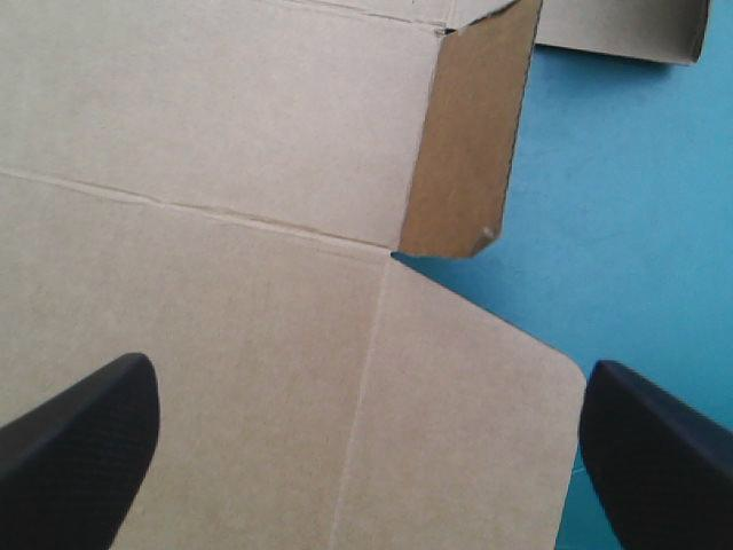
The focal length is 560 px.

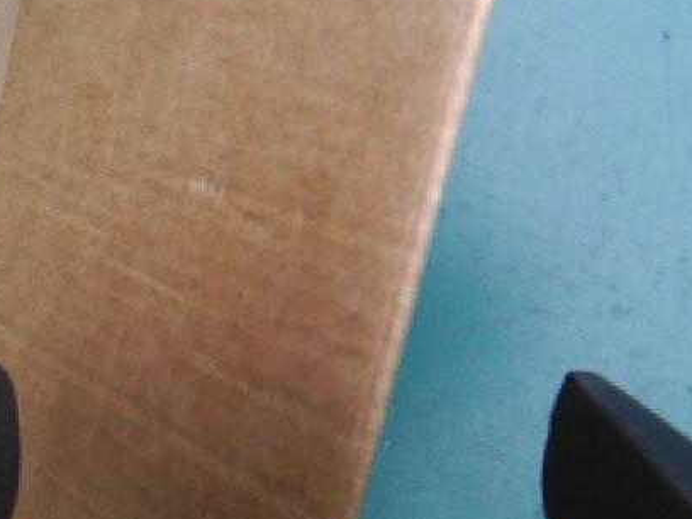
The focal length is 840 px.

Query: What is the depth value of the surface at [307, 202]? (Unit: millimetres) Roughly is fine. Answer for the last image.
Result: 116 mm.
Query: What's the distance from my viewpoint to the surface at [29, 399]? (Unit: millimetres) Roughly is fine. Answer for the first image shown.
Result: 271 mm.
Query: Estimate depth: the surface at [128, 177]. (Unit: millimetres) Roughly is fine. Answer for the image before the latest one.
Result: 265 mm.
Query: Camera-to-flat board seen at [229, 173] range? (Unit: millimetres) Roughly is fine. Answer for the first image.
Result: 261 mm.
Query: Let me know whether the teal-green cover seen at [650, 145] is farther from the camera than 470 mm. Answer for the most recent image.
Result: No.
